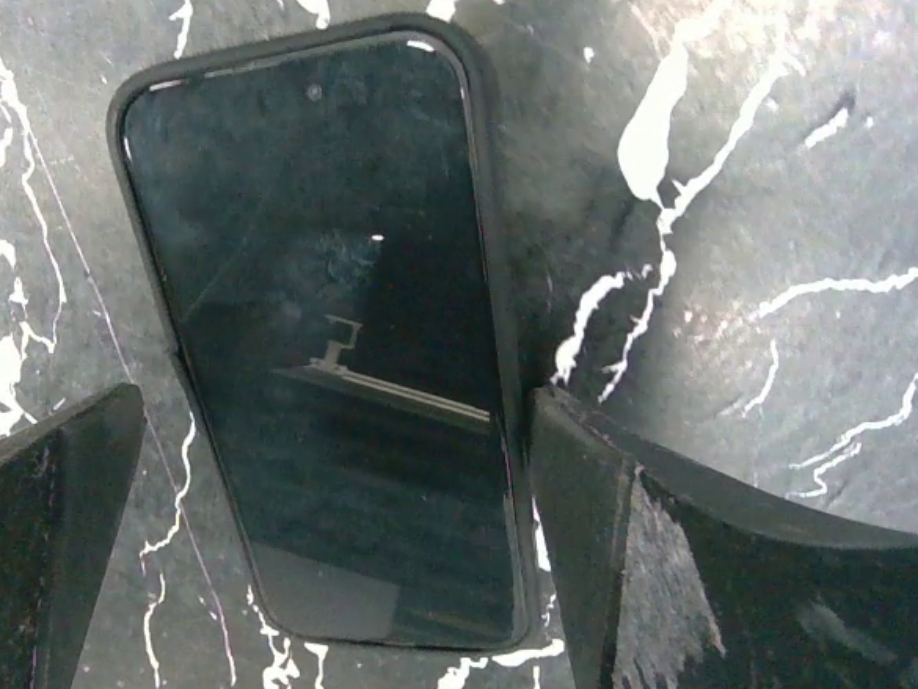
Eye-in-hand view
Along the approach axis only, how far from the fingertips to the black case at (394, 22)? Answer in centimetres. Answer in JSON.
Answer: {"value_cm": 3.9}
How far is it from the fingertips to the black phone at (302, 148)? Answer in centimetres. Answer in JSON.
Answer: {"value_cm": 5.4}
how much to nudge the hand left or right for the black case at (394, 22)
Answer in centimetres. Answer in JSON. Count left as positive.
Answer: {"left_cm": -1.4}
